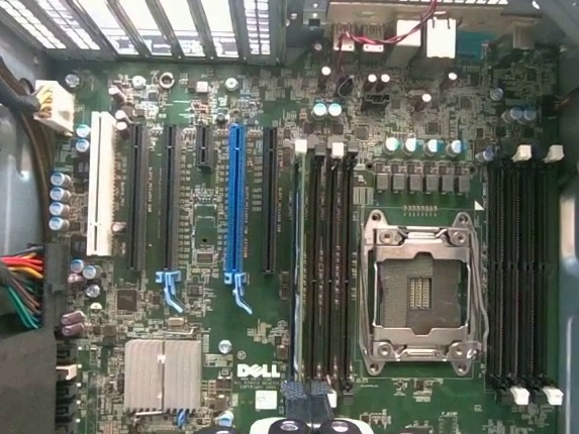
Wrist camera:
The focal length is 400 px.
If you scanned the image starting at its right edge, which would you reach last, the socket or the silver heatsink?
The silver heatsink
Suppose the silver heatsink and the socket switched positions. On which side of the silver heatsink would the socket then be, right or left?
Left
